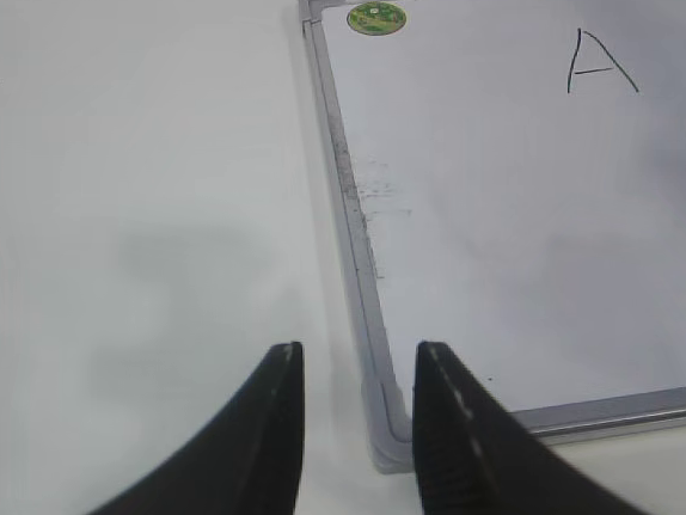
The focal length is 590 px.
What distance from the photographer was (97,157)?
0.44m

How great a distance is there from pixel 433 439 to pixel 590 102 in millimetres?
435

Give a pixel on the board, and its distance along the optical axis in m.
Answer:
(443, 214), 0.396 m

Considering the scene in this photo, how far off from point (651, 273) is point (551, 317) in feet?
0.25

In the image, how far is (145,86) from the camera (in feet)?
1.61

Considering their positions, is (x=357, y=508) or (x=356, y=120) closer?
(x=357, y=508)

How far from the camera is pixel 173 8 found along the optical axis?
1.842 feet

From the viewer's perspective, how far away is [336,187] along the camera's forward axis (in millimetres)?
415

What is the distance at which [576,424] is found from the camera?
307 millimetres

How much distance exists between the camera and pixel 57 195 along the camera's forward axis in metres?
0.42

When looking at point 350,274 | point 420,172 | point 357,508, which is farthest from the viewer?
point 420,172

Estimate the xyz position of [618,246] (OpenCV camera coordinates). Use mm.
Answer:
(177, -7, 378)

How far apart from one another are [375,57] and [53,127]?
0.881 ft

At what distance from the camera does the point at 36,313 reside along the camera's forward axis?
1.194 ft

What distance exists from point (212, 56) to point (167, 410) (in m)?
0.32

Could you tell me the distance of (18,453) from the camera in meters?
0.32

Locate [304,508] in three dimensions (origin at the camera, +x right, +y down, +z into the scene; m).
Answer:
(-0.019, 0.123, 0.296)

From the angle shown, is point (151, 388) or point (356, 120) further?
point (356, 120)
